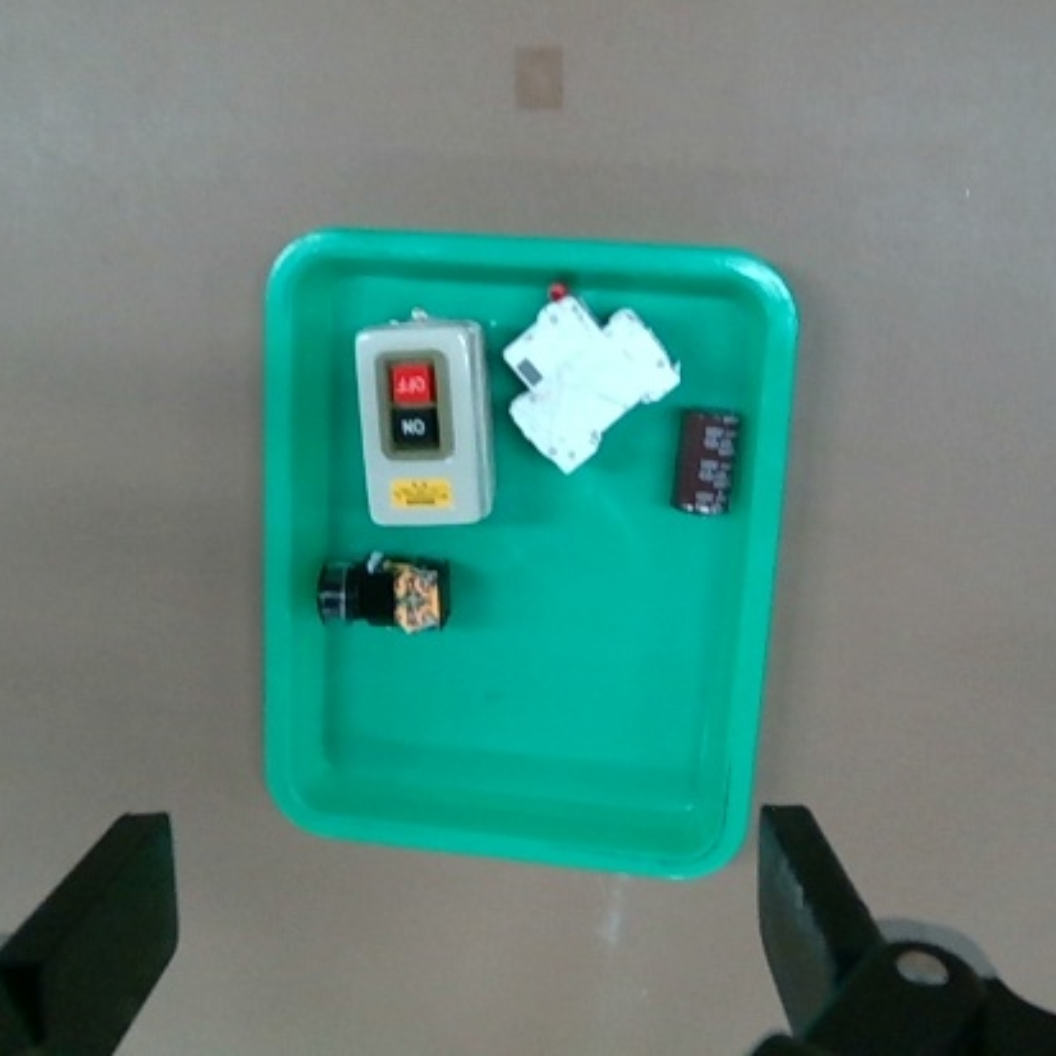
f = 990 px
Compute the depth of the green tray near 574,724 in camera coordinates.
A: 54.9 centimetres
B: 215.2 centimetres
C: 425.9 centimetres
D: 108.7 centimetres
A
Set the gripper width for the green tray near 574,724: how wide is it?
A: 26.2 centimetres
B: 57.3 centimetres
A
